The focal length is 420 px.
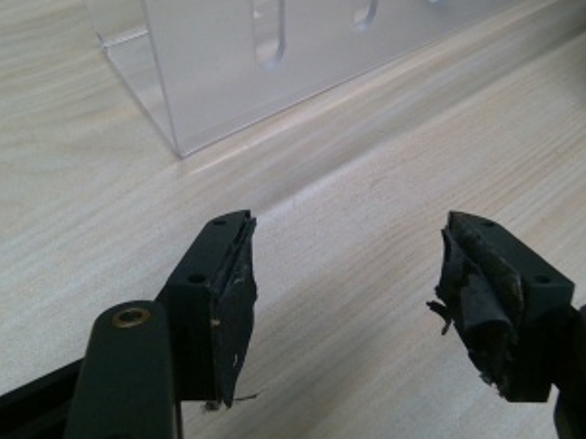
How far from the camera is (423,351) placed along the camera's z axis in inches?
4.97

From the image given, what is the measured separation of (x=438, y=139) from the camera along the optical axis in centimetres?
16.8

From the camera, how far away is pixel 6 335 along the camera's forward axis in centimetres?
12.0

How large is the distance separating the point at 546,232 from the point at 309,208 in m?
0.089

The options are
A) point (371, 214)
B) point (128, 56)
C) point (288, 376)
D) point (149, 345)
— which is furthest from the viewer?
point (128, 56)

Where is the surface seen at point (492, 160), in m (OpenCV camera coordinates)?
(0.081, -0.024, 0.165)

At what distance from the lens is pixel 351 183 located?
0.506ft

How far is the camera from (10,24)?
0.179m

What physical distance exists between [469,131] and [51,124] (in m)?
0.162

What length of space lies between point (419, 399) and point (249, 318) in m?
0.062

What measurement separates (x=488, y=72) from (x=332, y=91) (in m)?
0.078

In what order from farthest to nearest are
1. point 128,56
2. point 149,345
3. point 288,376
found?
1. point 128,56
2. point 288,376
3. point 149,345

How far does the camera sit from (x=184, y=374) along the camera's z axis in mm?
74

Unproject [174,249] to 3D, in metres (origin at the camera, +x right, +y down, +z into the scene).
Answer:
(-0.038, 0.010, 0.136)

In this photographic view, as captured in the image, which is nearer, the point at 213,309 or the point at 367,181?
the point at 213,309

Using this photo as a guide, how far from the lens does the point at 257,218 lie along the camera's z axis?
0.144 meters

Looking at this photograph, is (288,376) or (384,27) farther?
(384,27)

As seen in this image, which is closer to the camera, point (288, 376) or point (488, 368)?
point (488, 368)

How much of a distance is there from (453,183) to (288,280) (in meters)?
0.075

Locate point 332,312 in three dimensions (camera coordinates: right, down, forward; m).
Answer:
(0.012, 0.029, 0.130)

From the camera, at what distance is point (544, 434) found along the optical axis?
0.117 metres

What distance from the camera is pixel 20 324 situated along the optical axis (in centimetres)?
12.2

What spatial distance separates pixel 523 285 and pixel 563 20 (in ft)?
0.710
